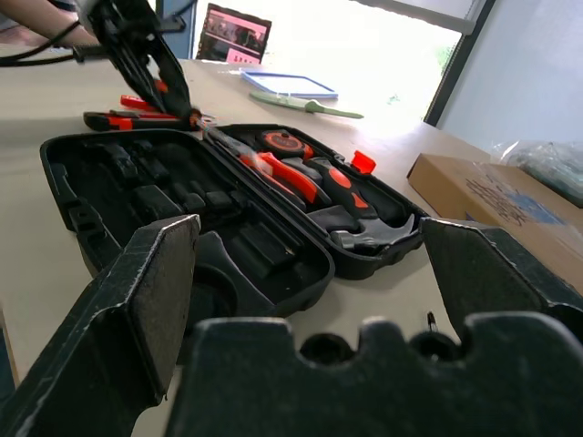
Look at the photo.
farther from viewpoint the surface at (250, 234) vs the surface at (185, 168): the surface at (185, 168)
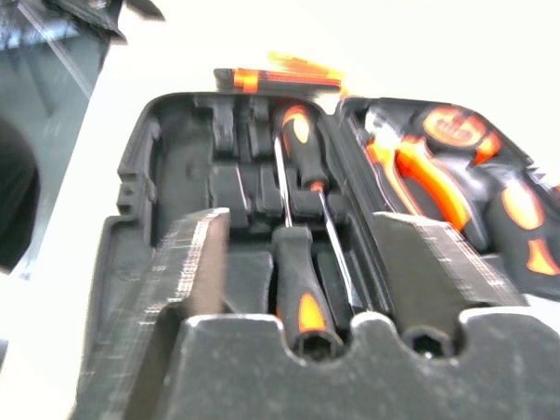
farther from viewpoint the surface at (526, 185) vs the surface at (58, 295): the surface at (526, 185)
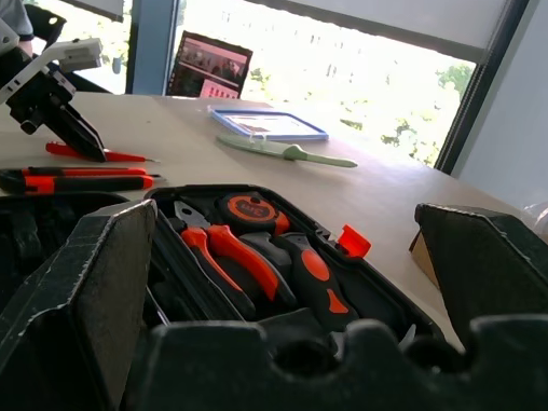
farther from viewpoint the surface at (338, 275) vs the surface at (111, 270): the surface at (338, 275)
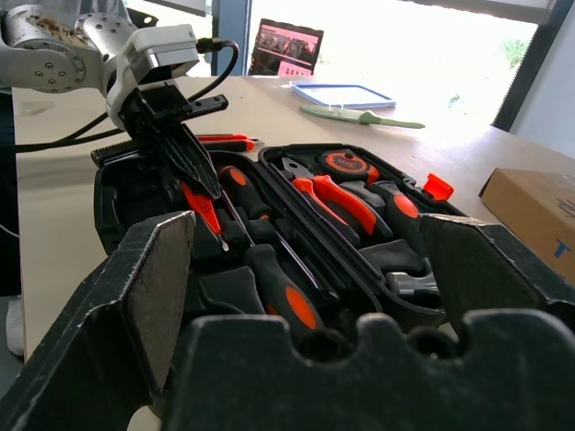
farther from viewpoint the surface at (181, 233) vs the surface at (557, 192): the surface at (557, 192)
